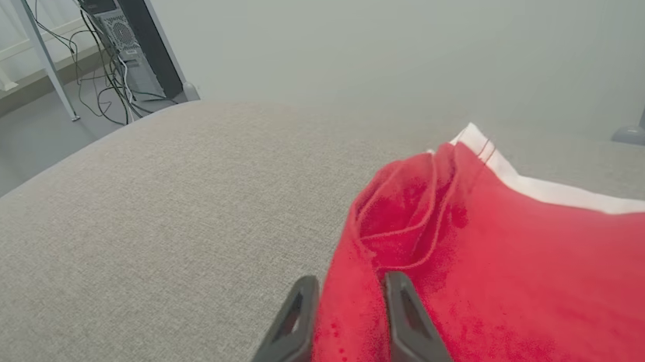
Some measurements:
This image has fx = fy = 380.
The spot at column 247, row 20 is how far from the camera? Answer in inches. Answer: 31.6
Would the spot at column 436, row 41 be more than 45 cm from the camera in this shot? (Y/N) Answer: Y
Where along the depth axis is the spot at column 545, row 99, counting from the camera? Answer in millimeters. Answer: 545
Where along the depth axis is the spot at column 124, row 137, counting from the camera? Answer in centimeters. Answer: 48.9
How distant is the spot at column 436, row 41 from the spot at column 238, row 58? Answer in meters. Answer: 0.441
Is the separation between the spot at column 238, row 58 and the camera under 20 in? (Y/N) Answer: N
